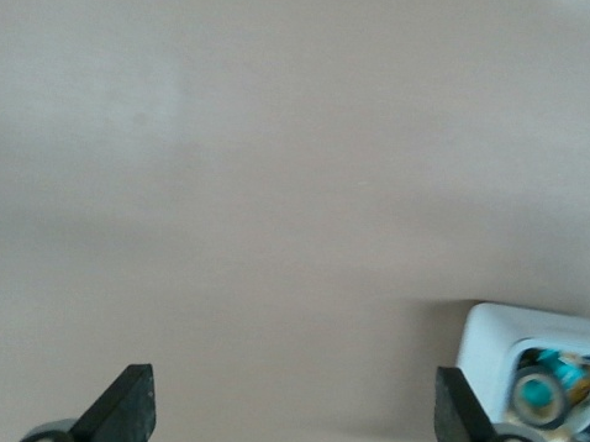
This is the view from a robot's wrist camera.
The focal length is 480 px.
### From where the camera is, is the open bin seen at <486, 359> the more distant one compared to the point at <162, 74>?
Nope.

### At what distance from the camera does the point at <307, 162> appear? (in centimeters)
48.7

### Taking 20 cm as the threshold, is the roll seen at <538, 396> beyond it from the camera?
Yep.

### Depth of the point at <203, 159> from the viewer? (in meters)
0.492

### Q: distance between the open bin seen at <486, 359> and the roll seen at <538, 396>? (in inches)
2.0

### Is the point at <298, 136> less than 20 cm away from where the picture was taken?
Nope.

